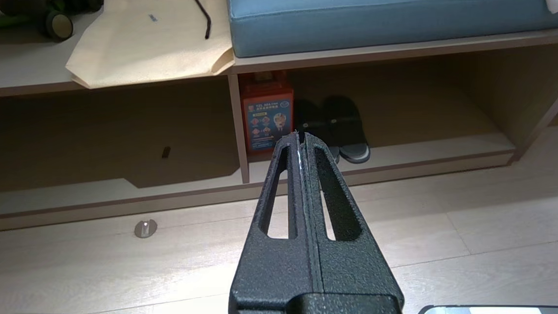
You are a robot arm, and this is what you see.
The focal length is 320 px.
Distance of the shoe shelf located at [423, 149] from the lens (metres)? About 0.93 m
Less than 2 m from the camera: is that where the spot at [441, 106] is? Yes
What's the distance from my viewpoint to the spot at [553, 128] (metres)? About 1.08 m
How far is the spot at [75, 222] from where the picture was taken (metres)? About 0.85 m
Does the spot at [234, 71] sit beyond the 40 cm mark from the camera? Yes
